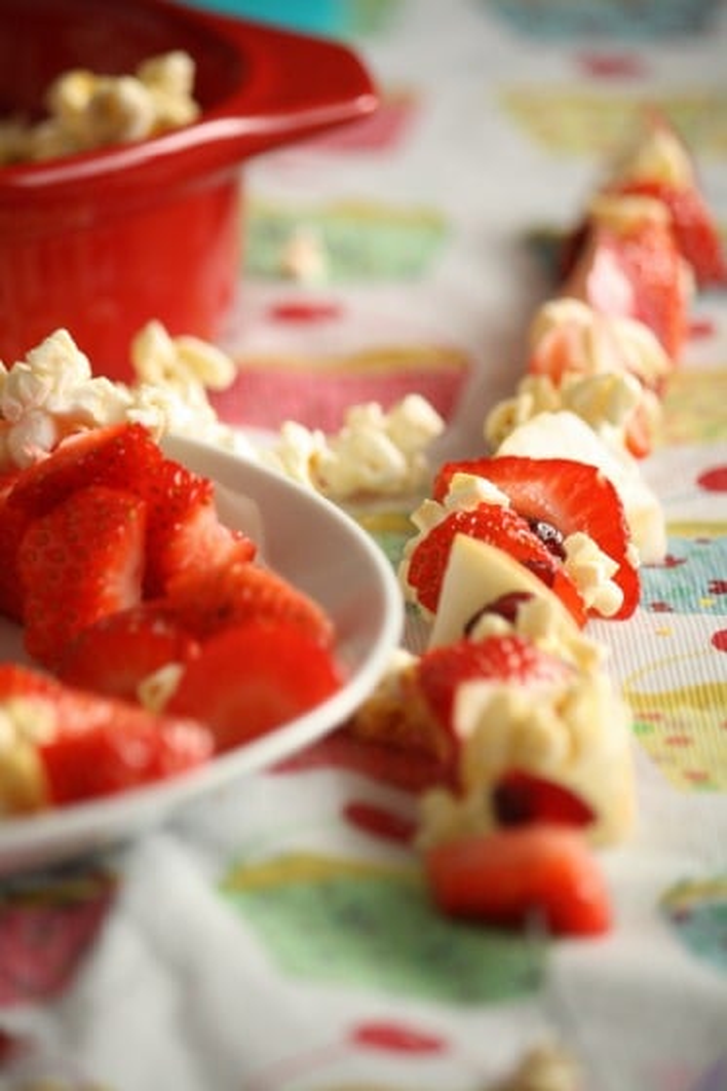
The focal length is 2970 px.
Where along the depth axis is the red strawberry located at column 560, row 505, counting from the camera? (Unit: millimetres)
457 millimeters.
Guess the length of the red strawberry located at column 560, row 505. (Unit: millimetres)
34 millimeters.
